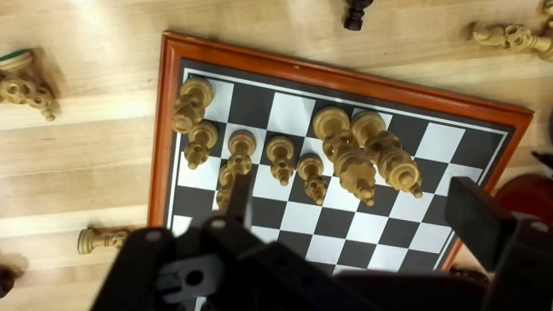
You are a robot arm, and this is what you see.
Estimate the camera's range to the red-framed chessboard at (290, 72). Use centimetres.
Approx. 33.1 cm.

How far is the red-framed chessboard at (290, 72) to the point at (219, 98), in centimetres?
Approx. 7.1 cm.

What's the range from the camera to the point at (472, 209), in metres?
Approx. 0.137 m.

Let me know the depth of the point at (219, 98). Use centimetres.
Approx. 33.7 cm.

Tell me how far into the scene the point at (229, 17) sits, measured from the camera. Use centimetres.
Approx. 32.3 cm.

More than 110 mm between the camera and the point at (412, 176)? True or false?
True.

